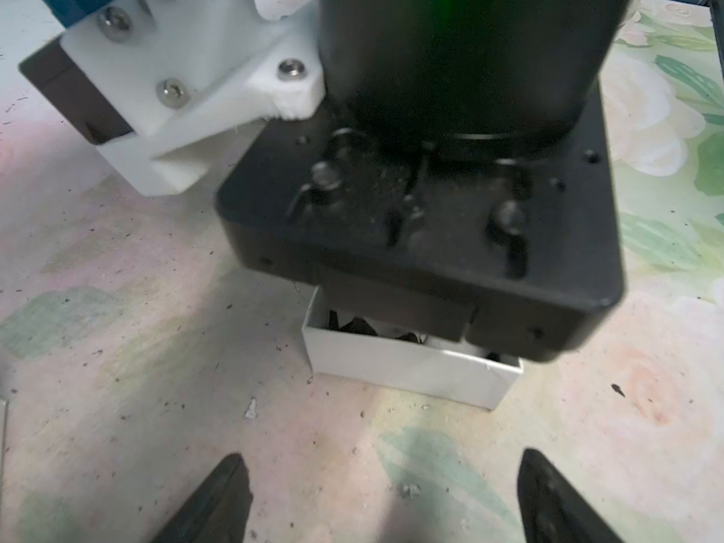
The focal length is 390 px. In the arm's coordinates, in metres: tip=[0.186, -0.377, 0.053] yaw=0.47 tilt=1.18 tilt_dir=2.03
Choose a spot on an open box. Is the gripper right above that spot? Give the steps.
Open box: at (409, 374)
Spot straight below the gripper: (378, 490)
Gap right in the picture ≈ 0.009 m
Gap up in the picture ≈ 0.029 m
Picture right, in the arm's axes = (cos(yaw), sin(yaw)) = (cos(0.47), sin(0.47)) = (0.892, 0.453)
Picture up, in the arm's axes = (-sin(yaw), cos(yaw)) = (-0.453, 0.892)
Move = gap right × picture right + gap up × picture up = 0.009 × (0.892, 0.453) + 0.029 × (-0.453, 0.892) = (-0.005, 0.030) m
Target = tip + move = (0.186, -0.377) + (-0.005, 0.030) = (0.181, -0.347) m
Distance to move = √((-0.005)² + 0.030²) = 0.030 m
Lined up (within 0.02 m)? 0.030 ≥ 0.02, so no
